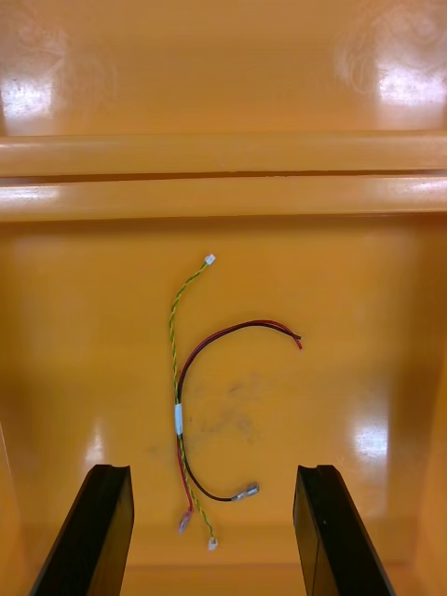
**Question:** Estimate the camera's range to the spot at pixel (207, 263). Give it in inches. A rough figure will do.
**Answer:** 9 in.

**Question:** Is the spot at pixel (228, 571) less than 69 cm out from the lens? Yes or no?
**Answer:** Yes.

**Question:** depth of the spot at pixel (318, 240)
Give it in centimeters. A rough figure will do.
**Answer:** 22 cm.

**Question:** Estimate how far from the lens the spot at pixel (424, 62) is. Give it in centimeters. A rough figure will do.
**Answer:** 19 cm.

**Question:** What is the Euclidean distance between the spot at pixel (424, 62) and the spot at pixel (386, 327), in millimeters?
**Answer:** 148 mm.

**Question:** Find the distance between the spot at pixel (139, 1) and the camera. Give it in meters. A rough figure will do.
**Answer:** 0.18 m.

